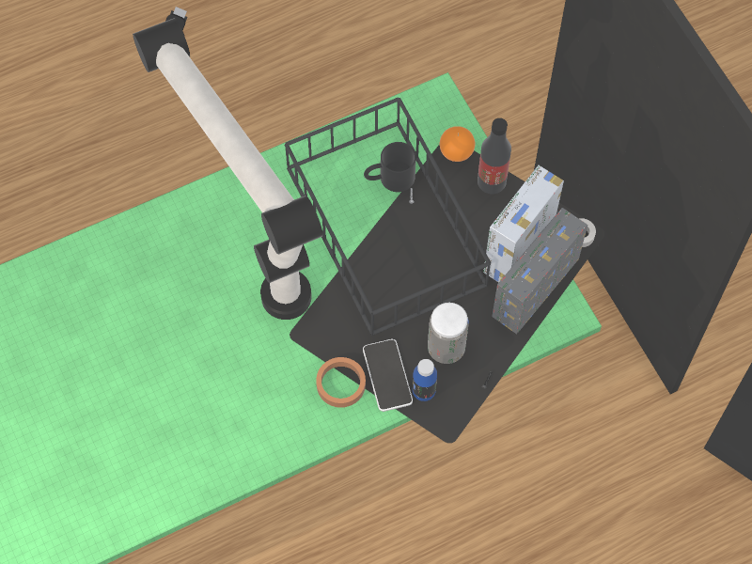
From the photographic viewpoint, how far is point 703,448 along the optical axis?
3.872m

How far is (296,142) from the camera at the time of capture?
3309mm

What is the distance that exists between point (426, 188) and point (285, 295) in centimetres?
40.1

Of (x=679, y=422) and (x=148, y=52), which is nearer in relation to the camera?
(x=148, y=52)

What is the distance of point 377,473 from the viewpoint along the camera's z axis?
3845 mm

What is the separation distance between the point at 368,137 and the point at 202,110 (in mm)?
577

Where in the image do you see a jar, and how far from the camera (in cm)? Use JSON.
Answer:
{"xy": [447, 333], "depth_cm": 309.1}

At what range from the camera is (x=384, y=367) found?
320.6cm

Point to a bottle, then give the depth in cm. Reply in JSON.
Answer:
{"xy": [494, 159], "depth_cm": 324.7}

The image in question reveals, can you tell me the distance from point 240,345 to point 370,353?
0.848ft

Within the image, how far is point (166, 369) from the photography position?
10.536 feet

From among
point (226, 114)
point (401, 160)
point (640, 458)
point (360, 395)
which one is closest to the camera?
point (226, 114)

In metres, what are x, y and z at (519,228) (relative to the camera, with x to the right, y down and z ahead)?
(0.272, -0.101, 3.113)

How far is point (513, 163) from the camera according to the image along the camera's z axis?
419.4 cm

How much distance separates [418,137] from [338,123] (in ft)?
0.540

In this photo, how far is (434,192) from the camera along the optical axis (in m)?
3.367

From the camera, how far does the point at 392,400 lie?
10.421 ft

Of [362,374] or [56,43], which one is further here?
[56,43]

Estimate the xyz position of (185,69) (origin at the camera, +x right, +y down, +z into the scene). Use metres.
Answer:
(-0.345, -0.386, 2.971)
